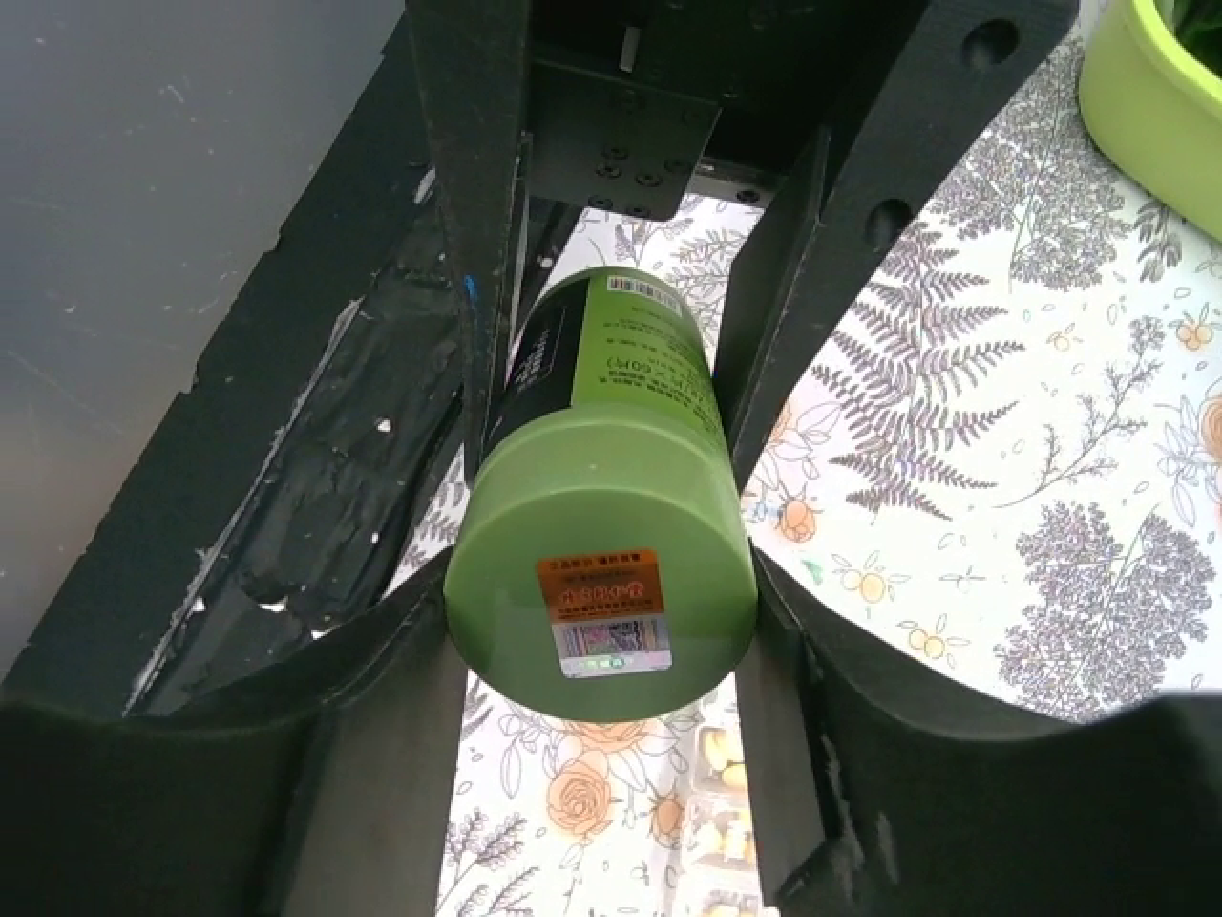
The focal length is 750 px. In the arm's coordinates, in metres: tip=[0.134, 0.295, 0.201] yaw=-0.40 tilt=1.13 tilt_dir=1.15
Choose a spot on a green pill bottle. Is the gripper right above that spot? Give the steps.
Green pill bottle: at (600, 581)
Spot straight below the gripper: (604, 563)
Gap right in the image ~ -0.001 m
Gap up in the image ~ -0.007 m
Image right, in the arm's axes = (cos(yaw), sin(yaw)) = (cos(-0.40), sin(-0.40)) = (0.921, -0.389)
Image up, in the arm's axes = (-sin(yaw), cos(yaw)) = (0.389, 0.921)
Move = gap right * image right + gap up * image up = -0.001 * (0.921, -0.389) + (-0.007) * (0.389, 0.921) = (-0.004, -0.006) m
New position = tip + move = (0.134, 0.295) + (-0.004, -0.006) = (0.130, 0.289) m
Length of the move = sqrt((-0.004)**2 + (-0.006)**2) = 0.007 m
Lined up (within 0.02 m)? 0.007 < 0.02, so yes
